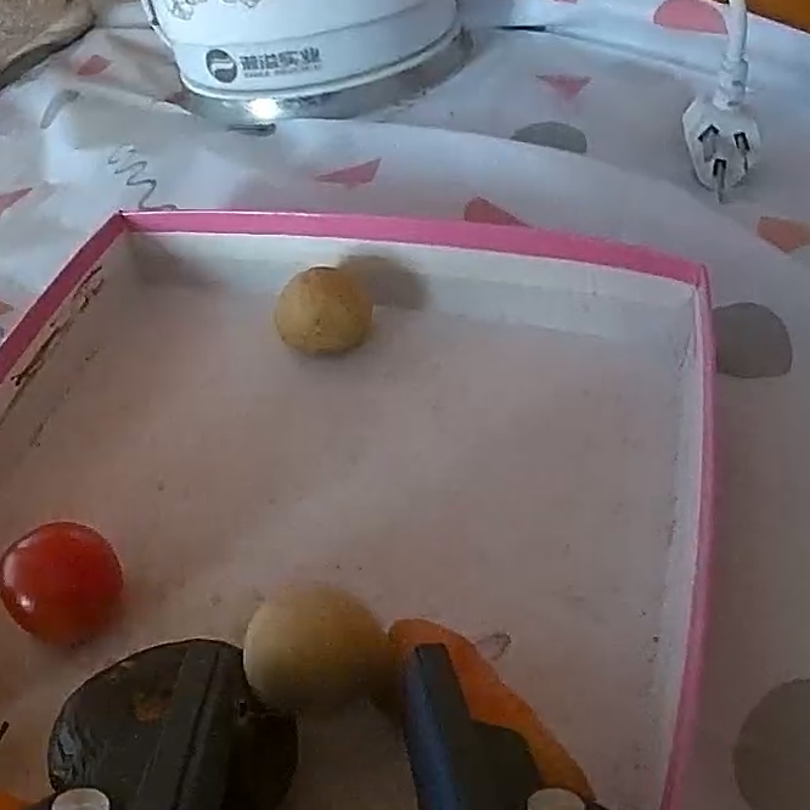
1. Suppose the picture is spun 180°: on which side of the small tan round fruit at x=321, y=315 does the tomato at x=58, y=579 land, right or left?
right
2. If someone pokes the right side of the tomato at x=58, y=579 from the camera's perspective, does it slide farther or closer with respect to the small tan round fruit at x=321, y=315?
farther
